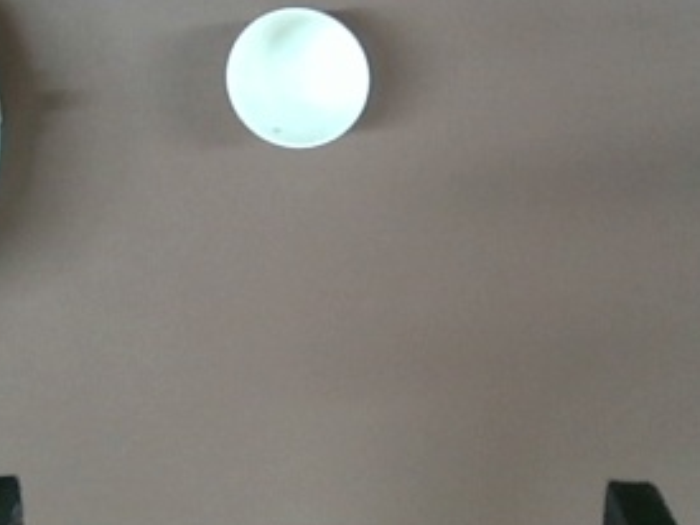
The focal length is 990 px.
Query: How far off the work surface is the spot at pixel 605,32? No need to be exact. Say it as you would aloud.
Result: Zero millimetres.
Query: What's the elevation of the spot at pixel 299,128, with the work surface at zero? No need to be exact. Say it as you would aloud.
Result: Eighty-two millimetres.
